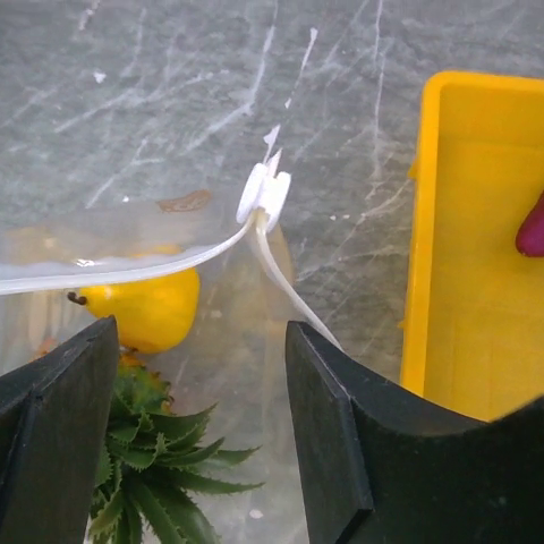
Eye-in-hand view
Measured at the fingertips, my distance to the bag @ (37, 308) is 28 cm.
Measured along the approach axis, the fingertips are short of the yellow tray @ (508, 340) by 11 cm.
Distance from the fingertips to the yellow fruit @ (151, 305): 15 cm.
